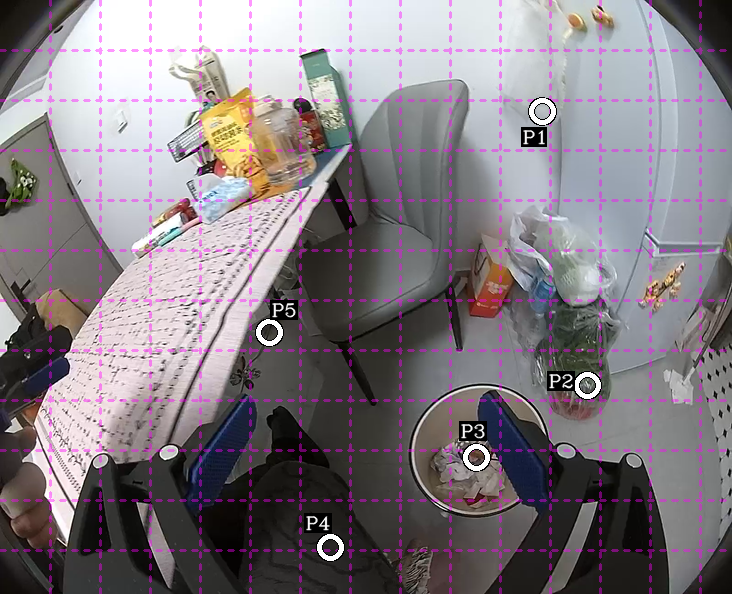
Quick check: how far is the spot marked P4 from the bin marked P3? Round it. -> 49cm
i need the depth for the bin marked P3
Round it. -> 60cm
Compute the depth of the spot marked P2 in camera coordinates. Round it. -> 64cm
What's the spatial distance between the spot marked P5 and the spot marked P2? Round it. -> 138cm
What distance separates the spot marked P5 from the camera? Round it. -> 137cm
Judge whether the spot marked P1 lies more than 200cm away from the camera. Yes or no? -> No
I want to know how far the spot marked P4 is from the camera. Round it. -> 23cm
